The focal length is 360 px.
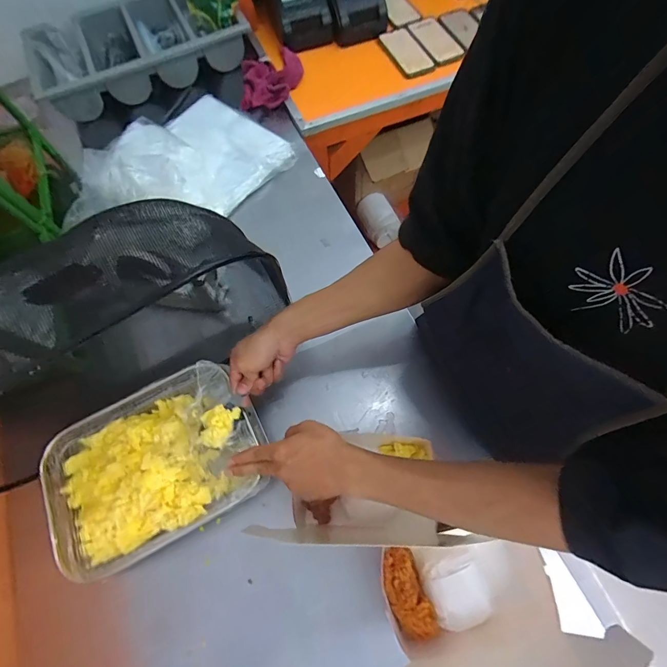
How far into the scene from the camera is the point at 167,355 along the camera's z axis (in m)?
0.693

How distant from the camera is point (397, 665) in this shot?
1.481 ft

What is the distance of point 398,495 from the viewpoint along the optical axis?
1.088 ft

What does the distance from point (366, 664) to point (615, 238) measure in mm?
584

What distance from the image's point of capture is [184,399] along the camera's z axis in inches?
21.47

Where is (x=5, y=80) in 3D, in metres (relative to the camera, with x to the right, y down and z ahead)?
(-0.790, -0.610, 0.874)

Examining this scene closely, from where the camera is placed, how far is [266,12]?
888 mm

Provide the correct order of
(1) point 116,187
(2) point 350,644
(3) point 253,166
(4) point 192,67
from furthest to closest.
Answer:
(4) point 192,67 → (3) point 253,166 → (1) point 116,187 → (2) point 350,644

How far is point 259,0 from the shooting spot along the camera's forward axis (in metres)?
0.923

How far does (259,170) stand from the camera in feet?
2.400

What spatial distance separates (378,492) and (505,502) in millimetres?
107

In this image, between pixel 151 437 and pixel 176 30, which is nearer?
pixel 151 437

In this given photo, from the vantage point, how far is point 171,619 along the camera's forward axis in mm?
486

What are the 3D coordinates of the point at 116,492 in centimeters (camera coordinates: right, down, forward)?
(-29.5, 21.7, 49.4)

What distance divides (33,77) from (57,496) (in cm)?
99.9

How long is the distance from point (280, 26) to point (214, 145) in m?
0.392

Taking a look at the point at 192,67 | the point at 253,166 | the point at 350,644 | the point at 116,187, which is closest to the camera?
the point at 350,644

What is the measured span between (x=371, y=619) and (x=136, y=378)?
54.5 cm

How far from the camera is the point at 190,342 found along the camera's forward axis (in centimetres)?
70.7

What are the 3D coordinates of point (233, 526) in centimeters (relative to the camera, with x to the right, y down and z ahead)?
(-14.2, 27.4, 51.6)

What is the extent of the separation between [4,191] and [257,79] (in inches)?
21.30

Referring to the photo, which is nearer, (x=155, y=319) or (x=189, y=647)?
(x=189, y=647)

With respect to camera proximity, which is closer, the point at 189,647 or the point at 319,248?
the point at 189,647
